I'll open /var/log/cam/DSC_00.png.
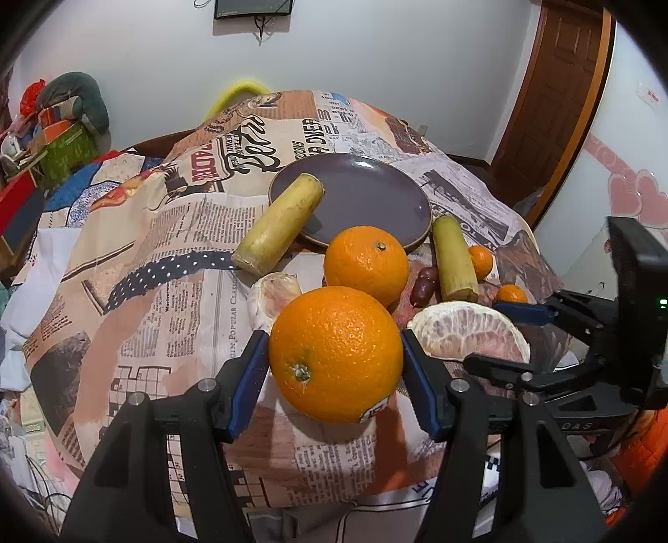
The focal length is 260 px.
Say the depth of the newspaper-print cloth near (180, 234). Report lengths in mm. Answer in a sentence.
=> The range from the camera to the newspaper-print cloth near (180, 234) is 221 mm.
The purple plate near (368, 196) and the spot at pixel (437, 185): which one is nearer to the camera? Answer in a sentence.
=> For the purple plate near (368, 196) versus the spot at pixel (437, 185), closer to the camera is the purple plate near (368, 196).
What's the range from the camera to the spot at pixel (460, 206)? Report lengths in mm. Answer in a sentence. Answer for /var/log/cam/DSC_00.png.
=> The camera sees the spot at pixel (460, 206) at a depth of 343 mm.
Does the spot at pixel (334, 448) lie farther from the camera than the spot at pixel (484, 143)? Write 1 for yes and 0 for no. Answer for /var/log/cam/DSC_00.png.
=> 0
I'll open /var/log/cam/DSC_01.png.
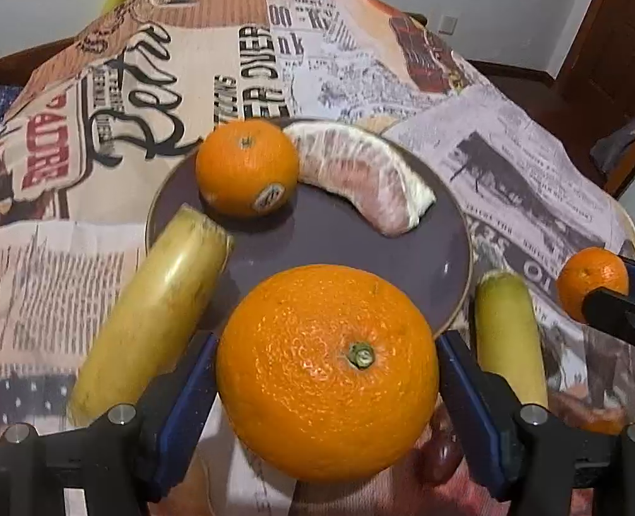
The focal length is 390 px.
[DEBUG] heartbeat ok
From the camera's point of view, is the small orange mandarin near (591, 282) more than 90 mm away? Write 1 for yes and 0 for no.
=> 1
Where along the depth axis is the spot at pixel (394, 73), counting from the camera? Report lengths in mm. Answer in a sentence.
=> The camera is separated from the spot at pixel (394, 73) by 409 mm.
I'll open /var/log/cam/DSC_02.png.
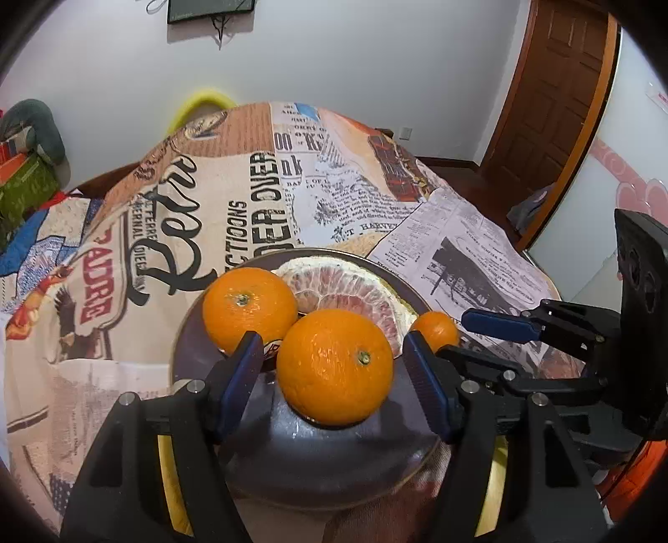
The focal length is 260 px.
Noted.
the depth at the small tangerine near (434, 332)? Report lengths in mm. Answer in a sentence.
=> The distance from the camera to the small tangerine near (434, 332) is 153 mm.
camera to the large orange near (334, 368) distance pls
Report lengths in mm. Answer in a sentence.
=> The distance from the camera to the large orange near (334, 368) is 115 mm.
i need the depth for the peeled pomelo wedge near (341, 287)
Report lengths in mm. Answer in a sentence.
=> The estimated depth of the peeled pomelo wedge near (341, 287) from the camera is 185 mm.
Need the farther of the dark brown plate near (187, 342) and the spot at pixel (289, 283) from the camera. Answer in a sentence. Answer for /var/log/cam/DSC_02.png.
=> Of the dark brown plate near (187, 342) and the spot at pixel (289, 283), the camera is farther from the spot at pixel (289, 283).
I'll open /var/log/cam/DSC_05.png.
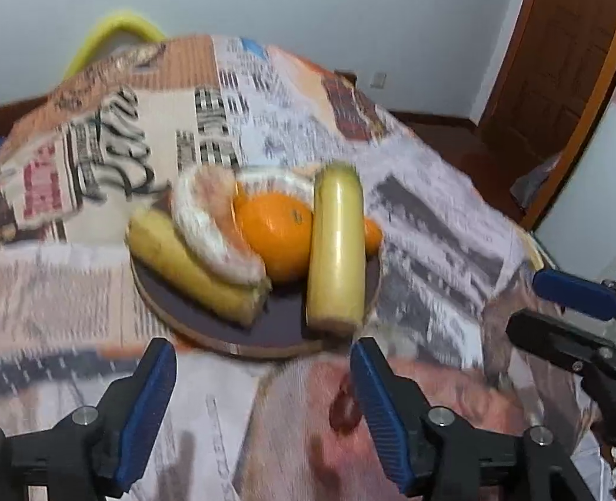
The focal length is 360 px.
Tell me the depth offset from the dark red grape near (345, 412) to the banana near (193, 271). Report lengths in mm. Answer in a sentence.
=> Compared with the dark red grape near (345, 412), the banana near (193, 271) is farther from the lens by 29 mm.
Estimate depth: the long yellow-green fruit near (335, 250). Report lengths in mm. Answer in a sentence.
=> The estimated depth of the long yellow-green fruit near (335, 250) from the camera is 222 mm.
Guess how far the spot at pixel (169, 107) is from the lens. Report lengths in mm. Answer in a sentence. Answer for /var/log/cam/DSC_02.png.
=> The camera depth at the spot at pixel (169, 107) is 874 mm.
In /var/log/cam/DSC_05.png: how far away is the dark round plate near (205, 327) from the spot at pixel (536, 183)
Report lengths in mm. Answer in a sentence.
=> Measured in 3D, the distance from the spot at pixel (536, 183) to the dark round plate near (205, 327) is 1819 mm.
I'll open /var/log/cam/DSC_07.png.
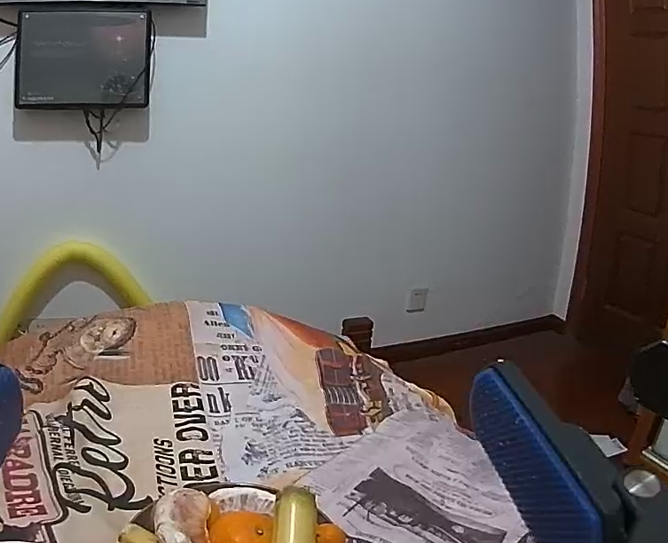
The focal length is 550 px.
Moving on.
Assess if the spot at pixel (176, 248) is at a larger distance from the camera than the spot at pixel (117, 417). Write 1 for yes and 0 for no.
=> 1
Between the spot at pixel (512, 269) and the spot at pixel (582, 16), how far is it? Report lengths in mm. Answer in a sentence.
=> The spot at pixel (582, 16) and the spot at pixel (512, 269) are 1211 mm apart.
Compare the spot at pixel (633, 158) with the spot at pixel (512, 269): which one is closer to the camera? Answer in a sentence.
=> Comparing how far the spot at pixel (633, 158) and the spot at pixel (512, 269) are from the camera, the nearer is the spot at pixel (633, 158).
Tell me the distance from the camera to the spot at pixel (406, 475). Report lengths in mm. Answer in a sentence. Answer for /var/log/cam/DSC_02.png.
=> The depth of the spot at pixel (406, 475) is 111 mm.
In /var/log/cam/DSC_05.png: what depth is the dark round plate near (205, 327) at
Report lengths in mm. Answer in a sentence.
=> The camera depth at the dark round plate near (205, 327) is 220 mm.
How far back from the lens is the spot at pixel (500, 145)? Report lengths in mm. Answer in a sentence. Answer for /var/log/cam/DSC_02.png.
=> The camera sees the spot at pixel (500, 145) at a depth of 1609 mm.
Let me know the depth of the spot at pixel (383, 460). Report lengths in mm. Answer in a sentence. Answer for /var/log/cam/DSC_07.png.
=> The z-distance from the camera to the spot at pixel (383, 460) is 610 mm.
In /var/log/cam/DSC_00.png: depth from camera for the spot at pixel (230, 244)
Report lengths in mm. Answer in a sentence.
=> The range from the camera to the spot at pixel (230, 244) is 224 mm.
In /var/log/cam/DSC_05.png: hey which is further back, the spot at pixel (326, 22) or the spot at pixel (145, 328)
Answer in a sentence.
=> In terms of distance to the camera, between the spot at pixel (326, 22) and the spot at pixel (145, 328) the larger belongs to the spot at pixel (326, 22).
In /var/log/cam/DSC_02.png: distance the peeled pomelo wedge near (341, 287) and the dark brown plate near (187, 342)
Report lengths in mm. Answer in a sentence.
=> The straight-line distance between the peeled pomelo wedge near (341, 287) and the dark brown plate near (187, 342) is 117 mm.
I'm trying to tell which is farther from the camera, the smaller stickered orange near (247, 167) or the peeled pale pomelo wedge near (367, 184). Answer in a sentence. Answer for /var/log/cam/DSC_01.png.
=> Ranking the smaller stickered orange near (247, 167) and the peeled pale pomelo wedge near (367, 184) by depth, the farther comes out as the peeled pale pomelo wedge.
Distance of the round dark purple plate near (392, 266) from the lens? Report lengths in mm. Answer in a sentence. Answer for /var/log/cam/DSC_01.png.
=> The estimated depth of the round dark purple plate near (392, 266) from the camera is 229 mm.
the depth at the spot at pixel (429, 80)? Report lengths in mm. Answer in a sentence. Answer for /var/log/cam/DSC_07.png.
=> From the lens, the spot at pixel (429, 80) is about 1905 mm away.
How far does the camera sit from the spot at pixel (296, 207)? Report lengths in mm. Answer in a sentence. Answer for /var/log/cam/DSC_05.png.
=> From where the picture was taken, the spot at pixel (296, 207) is about 249 mm away.
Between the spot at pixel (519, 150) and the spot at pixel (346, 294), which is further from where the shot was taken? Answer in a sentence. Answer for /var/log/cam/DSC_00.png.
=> Of the spot at pixel (346, 294) and the spot at pixel (519, 150), the one farther from the camera is the spot at pixel (519, 150).
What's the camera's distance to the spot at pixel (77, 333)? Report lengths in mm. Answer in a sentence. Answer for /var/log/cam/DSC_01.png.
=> From where the picture was taken, the spot at pixel (77, 333) is about 169 mm away.
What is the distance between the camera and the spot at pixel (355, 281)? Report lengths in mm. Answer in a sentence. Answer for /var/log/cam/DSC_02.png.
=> The camera is separated from the spot at pixel (355, 281) by 186 mm.
